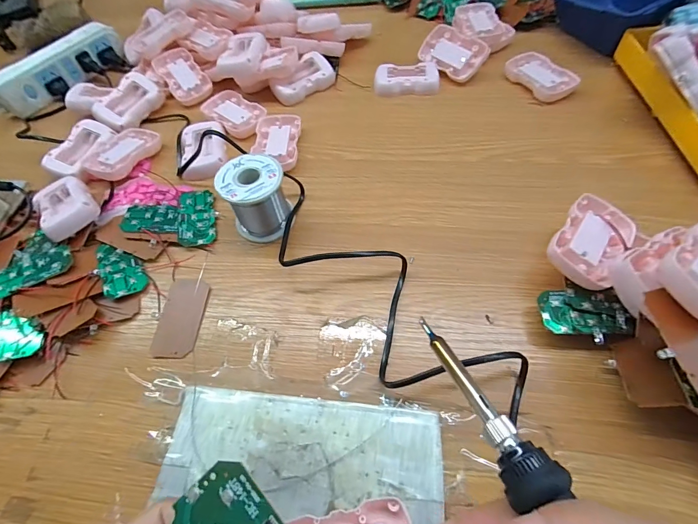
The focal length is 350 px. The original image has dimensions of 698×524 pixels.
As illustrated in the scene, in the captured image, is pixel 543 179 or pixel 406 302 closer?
pixel 406 302

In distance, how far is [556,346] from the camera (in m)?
0.29

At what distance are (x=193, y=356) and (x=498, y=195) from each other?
13.25 inches

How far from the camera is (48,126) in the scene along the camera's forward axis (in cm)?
50.0

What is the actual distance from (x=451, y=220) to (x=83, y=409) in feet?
1.21

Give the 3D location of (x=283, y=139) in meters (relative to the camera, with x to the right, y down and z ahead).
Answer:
(-0.079, -0.149, 0.423)

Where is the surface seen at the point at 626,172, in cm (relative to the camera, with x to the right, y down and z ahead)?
(30.0, -9.7, 37.6)

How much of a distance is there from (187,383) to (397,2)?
0.65 metres

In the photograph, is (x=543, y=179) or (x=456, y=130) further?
(x=456, y=130)

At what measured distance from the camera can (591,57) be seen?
481 mm

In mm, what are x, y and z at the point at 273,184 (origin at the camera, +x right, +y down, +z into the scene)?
(-70, -71, 321)

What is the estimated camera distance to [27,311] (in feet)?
1.03

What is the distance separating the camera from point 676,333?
0.738ft

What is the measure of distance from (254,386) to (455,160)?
0.32 metres

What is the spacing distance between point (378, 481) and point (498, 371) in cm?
12.5

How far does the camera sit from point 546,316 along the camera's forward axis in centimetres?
28.0

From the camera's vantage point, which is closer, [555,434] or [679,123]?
[555,434]

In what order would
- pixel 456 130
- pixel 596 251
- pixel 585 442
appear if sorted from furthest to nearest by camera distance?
pixel 456 130 > pixel 596 251 > pixel 585 442

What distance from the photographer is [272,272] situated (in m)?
0.34

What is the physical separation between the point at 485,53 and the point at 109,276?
52.0 centimetres

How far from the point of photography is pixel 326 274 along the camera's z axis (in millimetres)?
332

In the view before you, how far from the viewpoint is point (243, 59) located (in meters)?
0.45

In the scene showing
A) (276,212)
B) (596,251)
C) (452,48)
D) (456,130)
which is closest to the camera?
(596,251)
